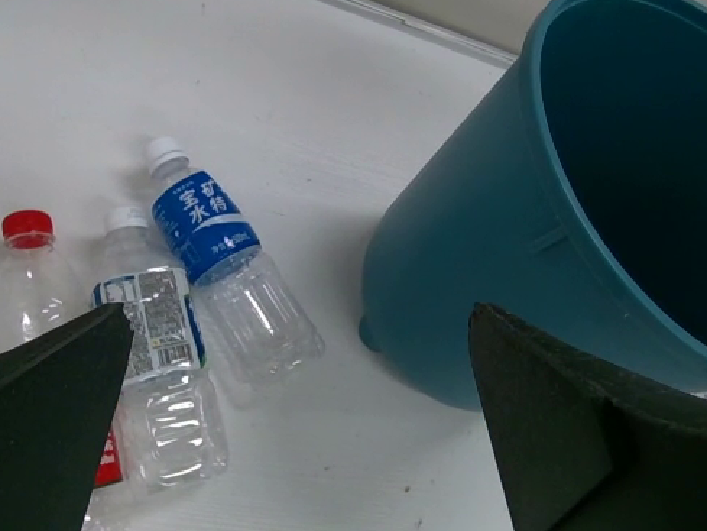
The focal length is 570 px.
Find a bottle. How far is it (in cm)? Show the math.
Position in the image: (268, 334)
Edge pixels: (156, 139), (286, 372)
Size in pixels = √((286 − 156)² + (372 − 139)²) = 267 px
True size ≈ 20.5 cm
Distance = focal length × true size / size in pixels = 570 × 20.5 / 267 = 43.8 cm
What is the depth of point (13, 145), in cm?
44.1
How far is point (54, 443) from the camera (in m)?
0.11
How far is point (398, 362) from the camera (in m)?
0.45
